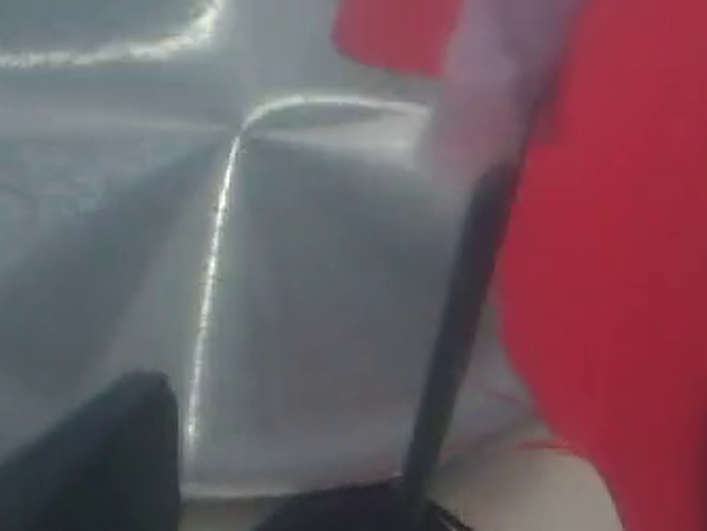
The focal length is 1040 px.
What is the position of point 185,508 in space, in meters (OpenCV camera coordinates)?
(-0.038, 0.055, 0.250)

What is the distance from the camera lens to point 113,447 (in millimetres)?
99

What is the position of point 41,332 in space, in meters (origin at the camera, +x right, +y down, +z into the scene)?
(-0.077, 0.016, 0.274)

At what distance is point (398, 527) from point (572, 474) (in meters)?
0.06

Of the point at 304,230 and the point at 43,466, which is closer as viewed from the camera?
the point at 43,466

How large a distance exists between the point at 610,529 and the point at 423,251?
9.5 cm

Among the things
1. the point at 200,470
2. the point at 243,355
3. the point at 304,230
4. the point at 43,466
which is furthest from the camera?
the point at 304,230

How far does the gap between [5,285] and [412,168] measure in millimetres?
121

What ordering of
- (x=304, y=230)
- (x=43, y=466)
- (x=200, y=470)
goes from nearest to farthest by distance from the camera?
(x=43, y=466) < (x=200, y=470) < (x=304, y=230)

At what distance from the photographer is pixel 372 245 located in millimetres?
307

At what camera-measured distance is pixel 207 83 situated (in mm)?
347

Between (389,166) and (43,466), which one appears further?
(389,166)

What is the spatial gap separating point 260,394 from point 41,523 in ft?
0.60

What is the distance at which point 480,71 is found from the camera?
0.392ft

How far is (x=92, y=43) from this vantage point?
1.171 ft

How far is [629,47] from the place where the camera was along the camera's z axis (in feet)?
0.36

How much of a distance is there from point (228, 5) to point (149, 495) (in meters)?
0.28

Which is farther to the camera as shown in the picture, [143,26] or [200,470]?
[143,26]

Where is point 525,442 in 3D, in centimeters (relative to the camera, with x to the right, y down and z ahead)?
(4.4, 4.5, 26.8)

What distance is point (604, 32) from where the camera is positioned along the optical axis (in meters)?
0.11

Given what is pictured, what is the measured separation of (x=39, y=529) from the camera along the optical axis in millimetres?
84

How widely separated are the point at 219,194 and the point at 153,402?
212 millimetres

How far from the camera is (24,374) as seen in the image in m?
0.26
